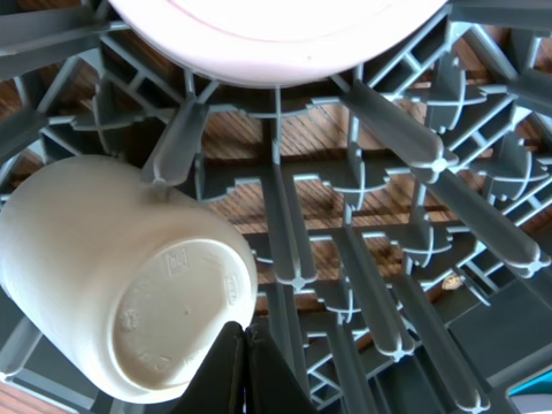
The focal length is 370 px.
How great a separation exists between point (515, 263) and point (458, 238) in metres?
0.102

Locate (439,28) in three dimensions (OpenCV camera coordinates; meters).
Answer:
(0.068, -0.074, 0.160)

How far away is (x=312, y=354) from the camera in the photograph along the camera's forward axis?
0.254 meters

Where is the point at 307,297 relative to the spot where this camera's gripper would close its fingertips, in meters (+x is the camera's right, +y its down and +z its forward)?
(0.029, 0.025, 0.150)

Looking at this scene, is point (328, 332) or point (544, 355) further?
point (328, 332)

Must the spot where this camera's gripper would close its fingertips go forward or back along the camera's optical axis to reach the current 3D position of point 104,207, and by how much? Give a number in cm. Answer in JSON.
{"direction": "forward", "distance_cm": 2.2}

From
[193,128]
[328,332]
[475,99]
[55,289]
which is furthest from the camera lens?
[328,332]

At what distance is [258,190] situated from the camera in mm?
204

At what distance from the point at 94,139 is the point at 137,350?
0.106 m

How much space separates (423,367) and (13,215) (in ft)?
0.790

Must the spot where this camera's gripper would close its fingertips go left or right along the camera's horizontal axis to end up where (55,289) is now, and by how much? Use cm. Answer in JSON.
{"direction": "left", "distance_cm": 6.0}

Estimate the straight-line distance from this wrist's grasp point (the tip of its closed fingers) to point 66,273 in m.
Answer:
0.059

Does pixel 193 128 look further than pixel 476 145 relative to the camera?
No

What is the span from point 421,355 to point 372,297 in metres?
0.119

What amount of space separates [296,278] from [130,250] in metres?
0.051

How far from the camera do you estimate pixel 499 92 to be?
173 mm

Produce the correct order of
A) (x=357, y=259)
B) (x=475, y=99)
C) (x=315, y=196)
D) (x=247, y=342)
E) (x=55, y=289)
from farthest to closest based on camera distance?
(x=315, y=196) > (x=357, y=259) > (x=475, y=99) > (x=55, y=289) > (x=247, y=342)

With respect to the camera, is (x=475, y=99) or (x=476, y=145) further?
(x=476, y=145)

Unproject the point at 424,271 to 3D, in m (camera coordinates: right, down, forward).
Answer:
(0.087, 0.038, 0.227)

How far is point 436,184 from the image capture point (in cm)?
16.9

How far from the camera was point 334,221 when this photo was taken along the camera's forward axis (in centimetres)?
21.8

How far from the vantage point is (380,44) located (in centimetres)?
9.2

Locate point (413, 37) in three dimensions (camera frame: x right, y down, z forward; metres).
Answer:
(0.056, -0.070, 0.159)

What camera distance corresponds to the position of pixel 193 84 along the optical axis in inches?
6.29

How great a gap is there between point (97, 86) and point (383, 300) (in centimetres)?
14.6

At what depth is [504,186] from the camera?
7.32 inches

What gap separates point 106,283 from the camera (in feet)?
0.341
